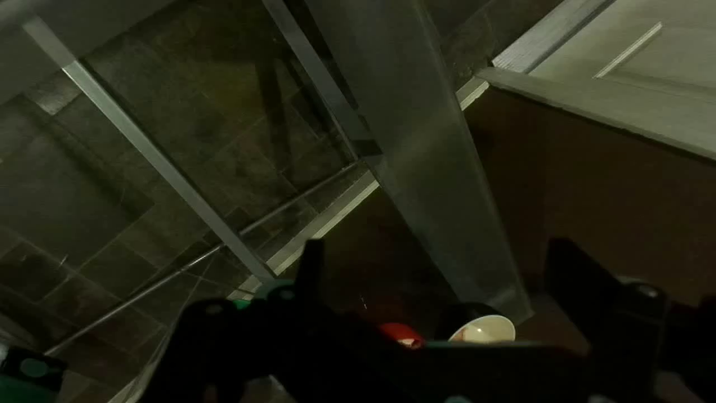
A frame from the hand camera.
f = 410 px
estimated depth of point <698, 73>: 0.879m
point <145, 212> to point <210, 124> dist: 0.319m
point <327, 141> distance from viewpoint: 1.210m
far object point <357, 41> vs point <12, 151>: Point <12, 151>
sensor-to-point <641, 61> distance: 0.996m
